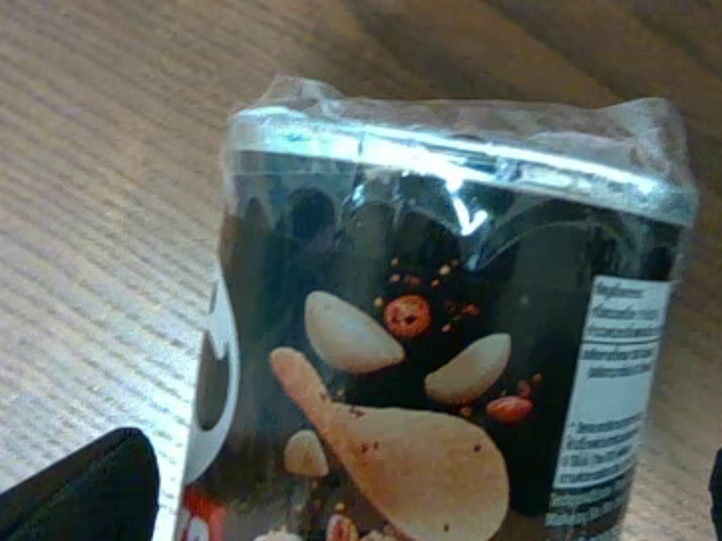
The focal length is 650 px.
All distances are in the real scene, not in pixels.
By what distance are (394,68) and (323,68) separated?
1.5 centimetres

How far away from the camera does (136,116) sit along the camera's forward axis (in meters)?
0.144

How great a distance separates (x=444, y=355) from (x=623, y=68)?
8.9cm

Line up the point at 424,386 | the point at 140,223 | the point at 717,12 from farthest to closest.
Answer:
the point at 140,223, the point at 717,12, the point at 424,386

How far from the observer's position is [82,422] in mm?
151

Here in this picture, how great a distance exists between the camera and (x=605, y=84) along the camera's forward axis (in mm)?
127

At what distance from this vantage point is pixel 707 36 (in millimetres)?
123

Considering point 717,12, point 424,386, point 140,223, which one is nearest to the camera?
point 424,386

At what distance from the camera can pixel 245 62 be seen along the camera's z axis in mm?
139

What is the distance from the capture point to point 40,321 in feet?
0.494

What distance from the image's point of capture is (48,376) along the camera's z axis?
0.496 feet

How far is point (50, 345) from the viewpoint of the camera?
0.494 ft

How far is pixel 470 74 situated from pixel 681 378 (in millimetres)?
77

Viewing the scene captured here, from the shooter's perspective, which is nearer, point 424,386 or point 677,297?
point 424,386

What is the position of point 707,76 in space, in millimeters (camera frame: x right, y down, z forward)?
(71, -40, 124)

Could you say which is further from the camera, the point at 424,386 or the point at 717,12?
the point at 717,12

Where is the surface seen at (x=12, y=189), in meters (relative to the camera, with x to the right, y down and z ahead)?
(-0.076, -0.018, 0.150)

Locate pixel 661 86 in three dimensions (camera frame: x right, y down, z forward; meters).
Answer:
(0.062, -0.038, 0.125)

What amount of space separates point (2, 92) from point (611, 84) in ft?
0.434

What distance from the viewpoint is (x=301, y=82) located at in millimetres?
138

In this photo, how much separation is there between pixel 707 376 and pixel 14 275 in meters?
0.151

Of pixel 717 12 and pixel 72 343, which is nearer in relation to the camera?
pixel 717 12
